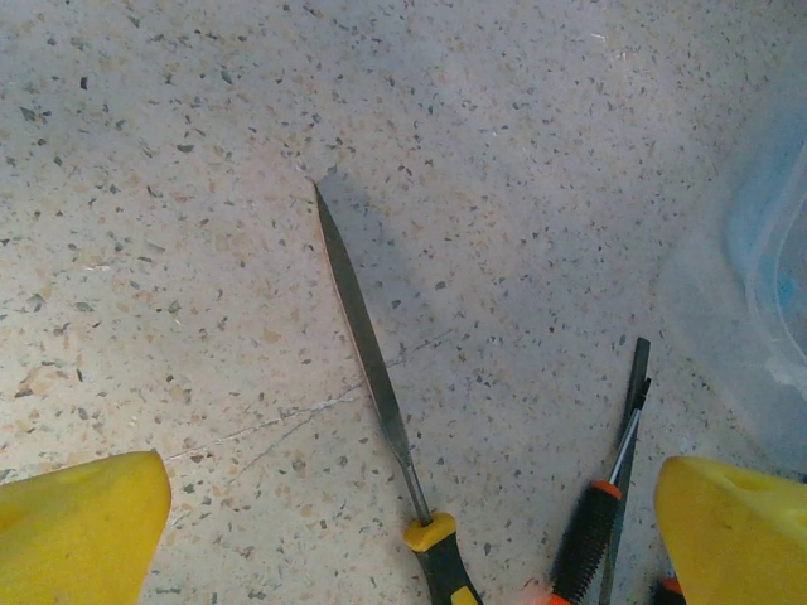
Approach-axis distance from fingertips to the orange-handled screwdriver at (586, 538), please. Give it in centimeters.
Roughly 5.9 cm ahead of the tips.
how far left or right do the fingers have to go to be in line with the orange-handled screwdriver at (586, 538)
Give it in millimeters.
For the orange-handled screwdriver at (586, 538): 68 mm right.
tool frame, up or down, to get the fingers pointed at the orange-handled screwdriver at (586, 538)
Move down.
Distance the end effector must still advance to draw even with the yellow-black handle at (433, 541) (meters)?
0.036 m more.
